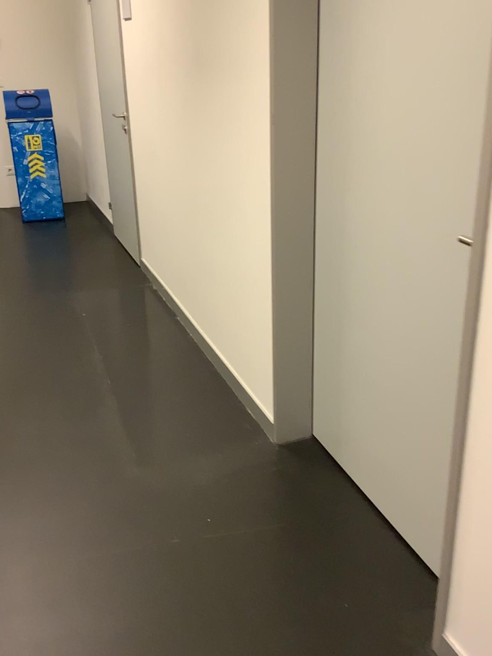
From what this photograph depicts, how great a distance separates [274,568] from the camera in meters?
2.02

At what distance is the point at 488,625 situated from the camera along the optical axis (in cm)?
151

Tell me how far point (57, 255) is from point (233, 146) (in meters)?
2.77

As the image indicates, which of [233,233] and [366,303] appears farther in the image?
[233,233]

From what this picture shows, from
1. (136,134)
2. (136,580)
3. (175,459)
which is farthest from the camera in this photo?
(136,134)

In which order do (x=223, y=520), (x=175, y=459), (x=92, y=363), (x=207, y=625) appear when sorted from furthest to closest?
(x=92, y=363), (x=175, y=459), (x=223, y=520), (x=207, y=625)

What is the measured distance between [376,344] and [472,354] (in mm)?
706

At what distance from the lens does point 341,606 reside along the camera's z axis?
1.88 metres

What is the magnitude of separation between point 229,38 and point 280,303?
969 millimetres

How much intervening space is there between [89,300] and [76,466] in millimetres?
1773

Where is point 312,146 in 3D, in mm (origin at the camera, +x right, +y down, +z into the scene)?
(219, -596, 2207)

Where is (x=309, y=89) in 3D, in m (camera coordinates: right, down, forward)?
(0.20, -0.76, 2.14)

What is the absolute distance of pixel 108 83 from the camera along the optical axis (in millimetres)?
4690

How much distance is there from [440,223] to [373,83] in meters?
0.47

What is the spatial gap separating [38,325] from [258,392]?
1.60m

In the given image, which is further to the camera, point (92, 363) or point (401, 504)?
point (92, 363)

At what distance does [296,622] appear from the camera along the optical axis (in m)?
1.84

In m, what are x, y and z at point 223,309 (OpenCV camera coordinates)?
(-0.10, -0.08, 2.98)

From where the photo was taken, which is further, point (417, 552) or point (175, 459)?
point (175, 459)

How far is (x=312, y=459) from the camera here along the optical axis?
253 cm

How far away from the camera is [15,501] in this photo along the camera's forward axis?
7.59 feet

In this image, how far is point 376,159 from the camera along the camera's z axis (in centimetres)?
189

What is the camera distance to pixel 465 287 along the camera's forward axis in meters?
1.55
